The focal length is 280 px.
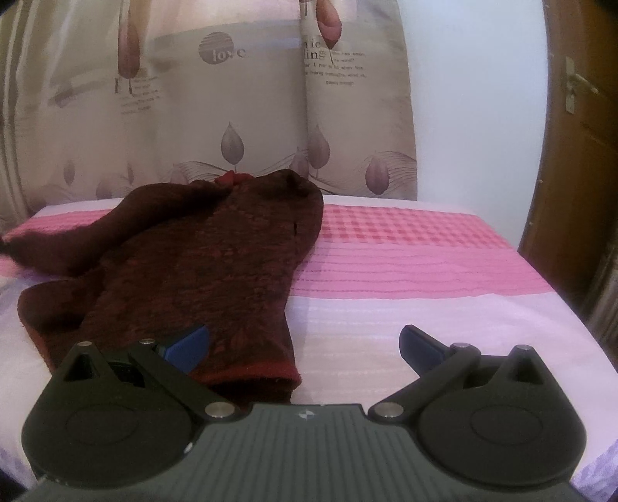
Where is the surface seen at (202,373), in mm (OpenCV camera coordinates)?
(-59, 67, 150)

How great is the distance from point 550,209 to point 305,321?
82.4 centimetres

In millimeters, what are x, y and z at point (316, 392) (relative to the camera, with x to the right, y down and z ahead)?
(9, 102, 200)

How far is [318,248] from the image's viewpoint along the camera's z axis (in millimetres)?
402

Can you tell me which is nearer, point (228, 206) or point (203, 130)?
point (228, 206)

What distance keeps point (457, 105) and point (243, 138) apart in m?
0.490

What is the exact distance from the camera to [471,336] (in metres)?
0.251

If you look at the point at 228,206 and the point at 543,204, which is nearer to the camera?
the point at 228,206

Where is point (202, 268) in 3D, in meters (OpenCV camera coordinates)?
(-0.082, 0.010, 0.224)

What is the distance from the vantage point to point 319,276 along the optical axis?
0.340m

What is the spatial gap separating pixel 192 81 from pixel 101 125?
26.7 cm

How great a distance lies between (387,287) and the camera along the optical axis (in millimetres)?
326

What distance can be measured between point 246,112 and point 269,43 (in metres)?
0.161

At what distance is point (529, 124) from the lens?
52.1cm

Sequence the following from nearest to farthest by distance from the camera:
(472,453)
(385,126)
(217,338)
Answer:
(472,453) → (217,338) → (385,126)

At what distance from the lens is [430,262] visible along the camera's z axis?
0.383 meters

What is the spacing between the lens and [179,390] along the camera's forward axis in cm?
6.2

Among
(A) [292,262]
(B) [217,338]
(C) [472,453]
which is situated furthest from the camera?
(A) [292,262]

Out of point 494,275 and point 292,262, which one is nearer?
point 292,262

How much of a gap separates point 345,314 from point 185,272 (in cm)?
15.7

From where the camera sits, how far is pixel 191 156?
587 mm

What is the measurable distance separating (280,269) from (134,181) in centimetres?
56.6

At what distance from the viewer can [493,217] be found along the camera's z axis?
0.658 meters
